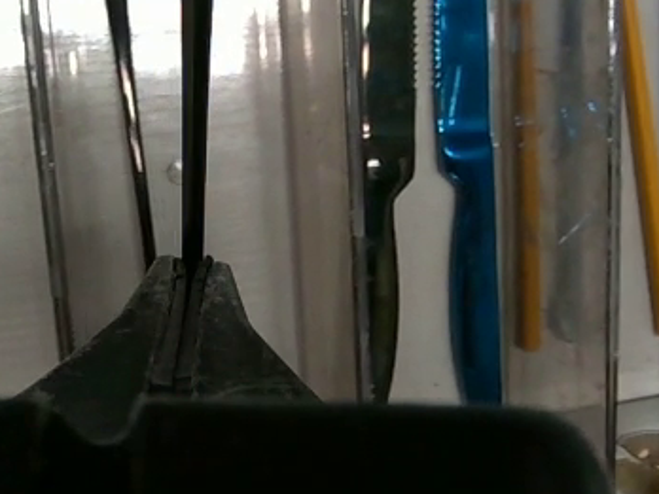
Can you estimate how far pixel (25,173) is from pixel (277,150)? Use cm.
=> about 8.4 cm
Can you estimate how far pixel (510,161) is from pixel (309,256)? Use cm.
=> about 8.1 cm
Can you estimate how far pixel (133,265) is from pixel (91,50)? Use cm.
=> about 7.3 cm
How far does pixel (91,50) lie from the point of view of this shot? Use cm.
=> about 22.6 cm
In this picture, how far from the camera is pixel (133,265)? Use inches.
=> about 9.7 in
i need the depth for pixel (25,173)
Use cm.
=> about 22.8 cm
